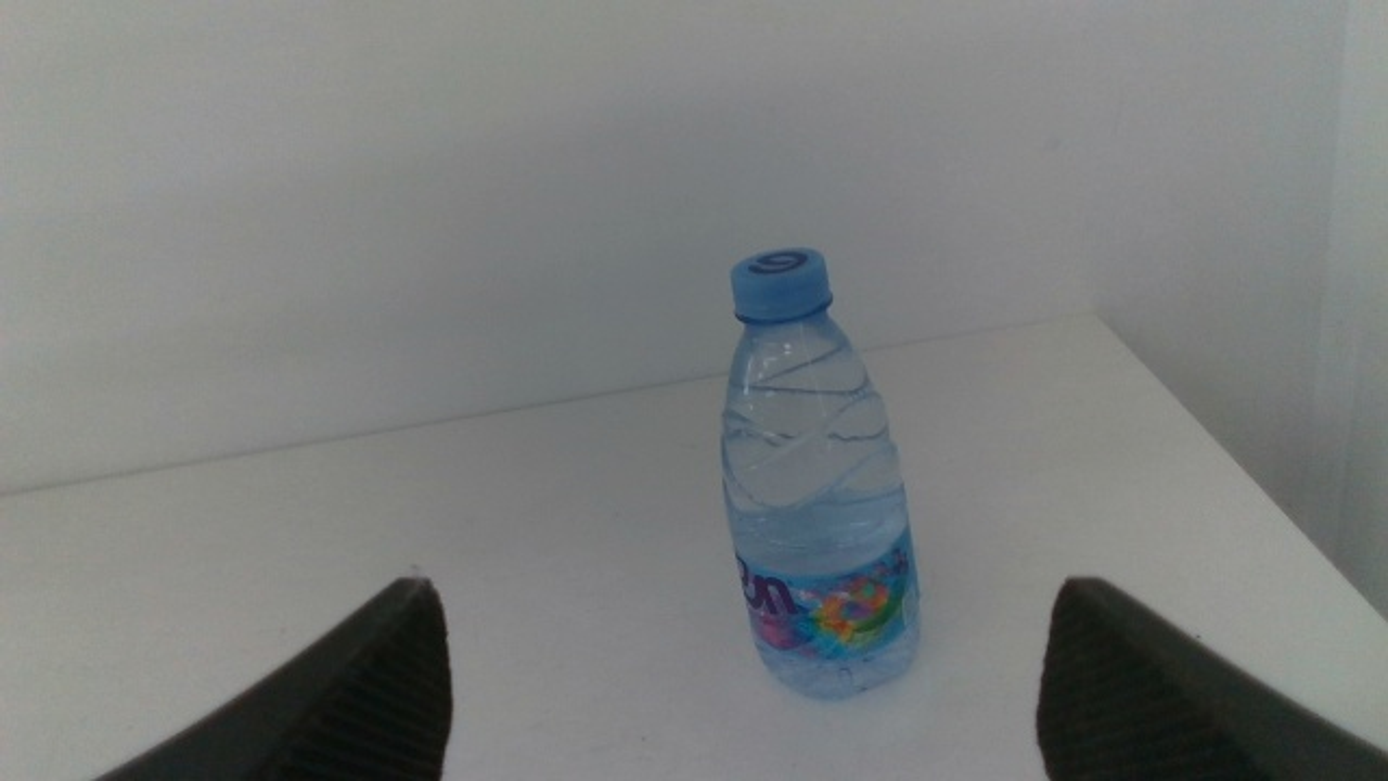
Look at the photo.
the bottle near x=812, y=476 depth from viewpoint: 33.2 centimetres
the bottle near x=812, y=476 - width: 6.1 centimetres
